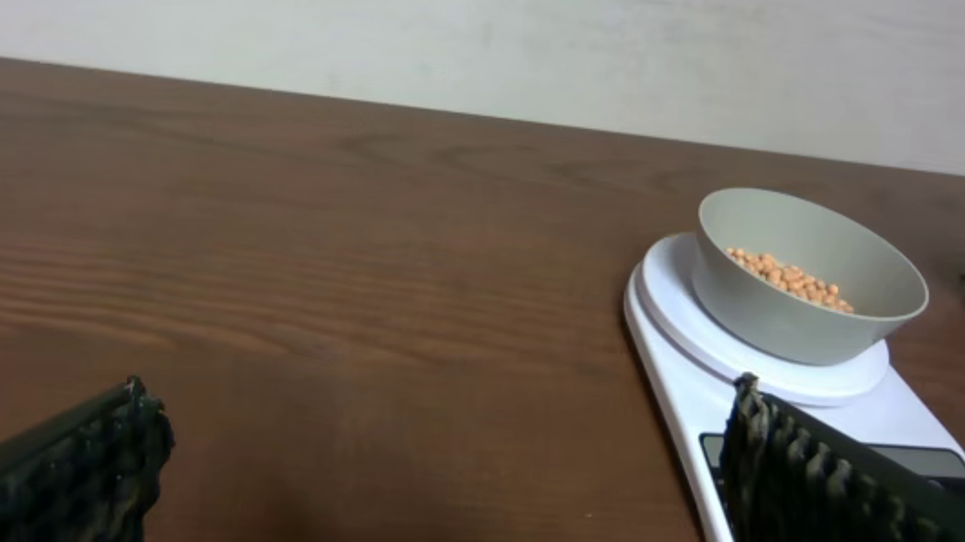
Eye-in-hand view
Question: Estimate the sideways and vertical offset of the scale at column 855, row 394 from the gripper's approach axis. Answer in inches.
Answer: Right 8.3 in, down 5.7 in

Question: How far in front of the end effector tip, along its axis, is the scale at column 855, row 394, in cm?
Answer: 16.1 cm

